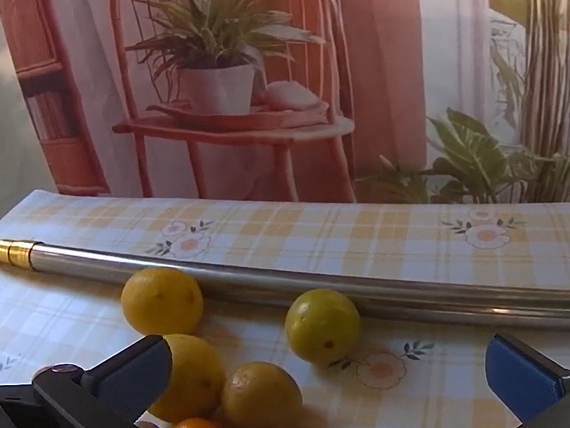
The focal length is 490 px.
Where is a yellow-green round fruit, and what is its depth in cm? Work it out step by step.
Position in the image: (320, 325)
Endpoints: (287, 341), (356, 310)
Span in the image = √((356 - 287)² + (341 - 310)²) = 76 px
True span ≈ 4.7 cm
Depth = focal length · true span / span in the image = 490 · 4.7 / 76 = 30.3 cm
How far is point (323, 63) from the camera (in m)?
0.687
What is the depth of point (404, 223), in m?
0.435
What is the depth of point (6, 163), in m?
1.125
